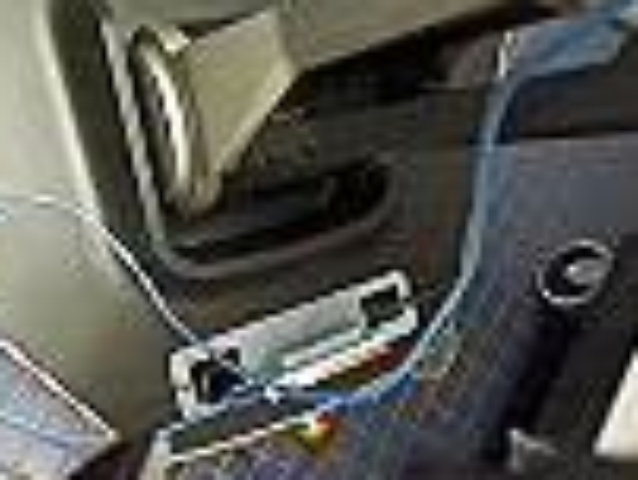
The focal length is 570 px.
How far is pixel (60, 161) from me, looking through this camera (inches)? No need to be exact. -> 14 in.
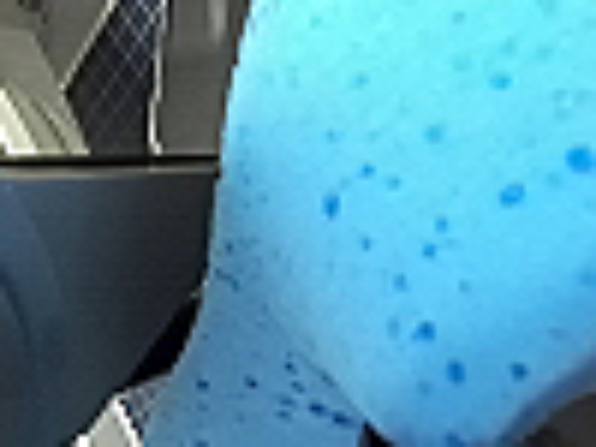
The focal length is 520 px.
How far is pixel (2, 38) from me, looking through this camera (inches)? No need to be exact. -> 35 in.
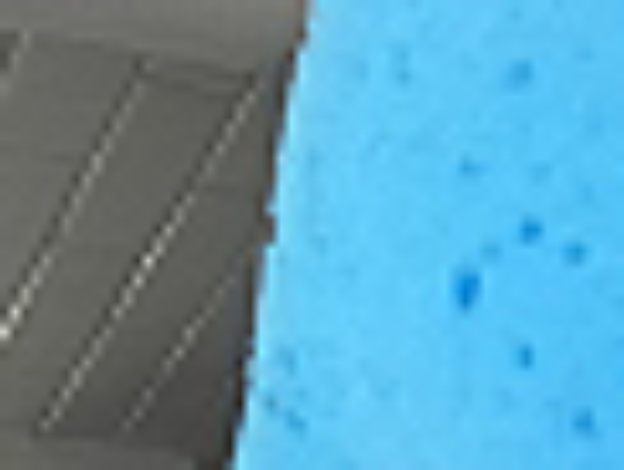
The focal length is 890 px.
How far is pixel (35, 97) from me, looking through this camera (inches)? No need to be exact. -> 24 in.
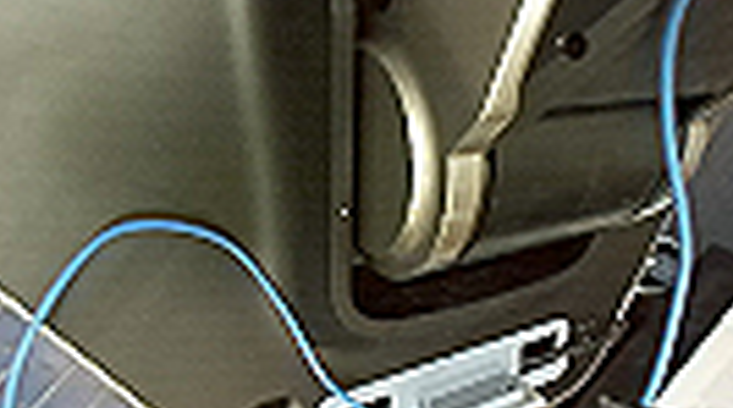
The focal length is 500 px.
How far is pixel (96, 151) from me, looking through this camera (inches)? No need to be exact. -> 8 in.
